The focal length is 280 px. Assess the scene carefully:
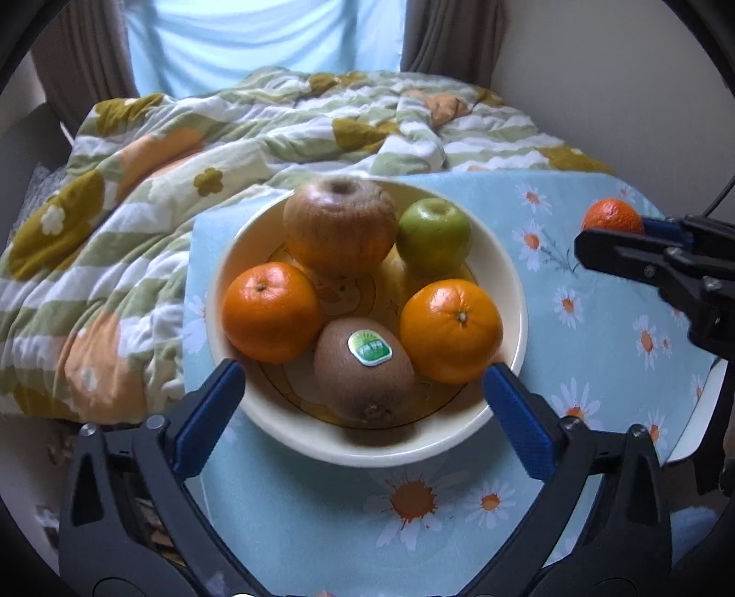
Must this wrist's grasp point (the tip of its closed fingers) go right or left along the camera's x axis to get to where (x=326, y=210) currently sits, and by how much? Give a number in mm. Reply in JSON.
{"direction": "left", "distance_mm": 21}

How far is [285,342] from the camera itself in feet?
0.445

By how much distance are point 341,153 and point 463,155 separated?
0.305 metres

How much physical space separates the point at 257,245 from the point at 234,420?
0.118 metres

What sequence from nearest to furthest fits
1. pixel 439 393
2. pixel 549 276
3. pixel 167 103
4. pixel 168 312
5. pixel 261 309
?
pixel 261 309 < pixel 439 393 < pixel 549 276 < pixel 168 312 < pixel 167 103

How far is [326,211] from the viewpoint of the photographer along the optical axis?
0.146 meters

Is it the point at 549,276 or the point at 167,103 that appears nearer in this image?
the point at 549,276

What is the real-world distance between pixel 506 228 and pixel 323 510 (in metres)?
0.271

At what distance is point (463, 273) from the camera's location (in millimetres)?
201

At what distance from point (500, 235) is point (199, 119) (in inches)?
28.21

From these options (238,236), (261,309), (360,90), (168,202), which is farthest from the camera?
(360,90)

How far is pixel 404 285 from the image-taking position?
196mm

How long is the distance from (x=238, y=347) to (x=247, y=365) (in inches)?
0.60

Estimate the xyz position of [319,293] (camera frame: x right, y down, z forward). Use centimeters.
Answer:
(-3.1, 0.8, 19.0)

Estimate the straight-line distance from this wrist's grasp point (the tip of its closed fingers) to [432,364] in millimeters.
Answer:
34

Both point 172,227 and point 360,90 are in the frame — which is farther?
point 360,90

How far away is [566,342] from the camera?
182 millimetres

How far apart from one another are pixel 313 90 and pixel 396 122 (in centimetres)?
39.2

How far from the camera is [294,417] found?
136 millimetres

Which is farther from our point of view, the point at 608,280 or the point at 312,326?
the point at 608,280

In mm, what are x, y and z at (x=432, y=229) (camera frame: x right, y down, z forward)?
(41, -31, 167)

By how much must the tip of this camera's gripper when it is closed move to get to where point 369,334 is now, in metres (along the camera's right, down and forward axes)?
(0.002, -0.009, 0.006)

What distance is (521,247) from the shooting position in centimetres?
23.3

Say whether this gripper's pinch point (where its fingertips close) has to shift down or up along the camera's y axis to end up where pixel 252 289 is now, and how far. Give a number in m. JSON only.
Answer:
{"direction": "up", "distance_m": 0.031}

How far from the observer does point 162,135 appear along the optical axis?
480 millimetres

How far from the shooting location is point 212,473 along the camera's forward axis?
0.121m

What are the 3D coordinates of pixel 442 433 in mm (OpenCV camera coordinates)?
(38, 76, 123)
